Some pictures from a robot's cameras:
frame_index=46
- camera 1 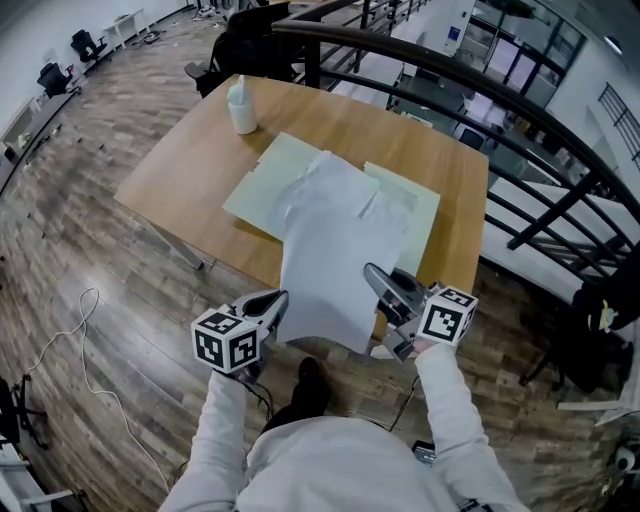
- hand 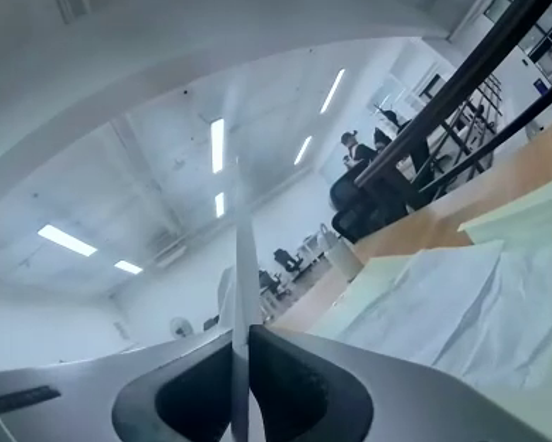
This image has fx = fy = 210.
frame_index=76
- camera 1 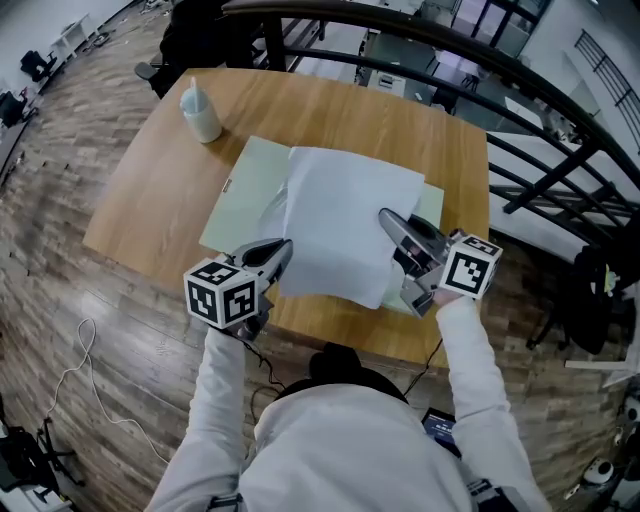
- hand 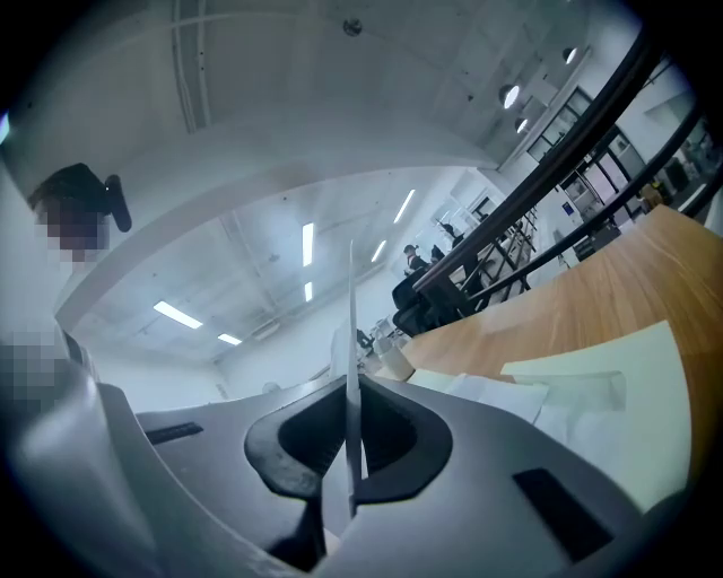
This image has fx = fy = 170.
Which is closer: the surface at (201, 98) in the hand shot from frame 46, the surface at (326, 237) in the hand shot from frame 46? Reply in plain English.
Depth-wise, of the surface at (201, 98) in the hand shot from frame 46 and the surface at (326, 237) in the hand shot from frame 46, the nearer is the surface at (326, 237) in the hand shot from frame 46.
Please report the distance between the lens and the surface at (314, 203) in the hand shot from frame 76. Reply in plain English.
Measured from the camera, the surface at (314, 203) in the hand shot from frame 76 is 10.1 ft away.
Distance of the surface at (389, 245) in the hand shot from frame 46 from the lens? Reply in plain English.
The surface at (389, 245) in the hand shot from frame 46 sits 2.3 ft from the camera.
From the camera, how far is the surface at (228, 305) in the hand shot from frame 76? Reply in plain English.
The distance between the camera and the surface at (228, 305) in the hand shot from frame 76 comes out to 11.2 ft.
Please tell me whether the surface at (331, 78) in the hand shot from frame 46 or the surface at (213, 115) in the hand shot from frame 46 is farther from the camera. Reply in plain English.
As for the surface at (331, 78) in the hand shot from frame 46 and the surface at (213, 115) in the hand shot from frame 46, the farther away is the surface at (331, 78) in the hand shot from frame 46.
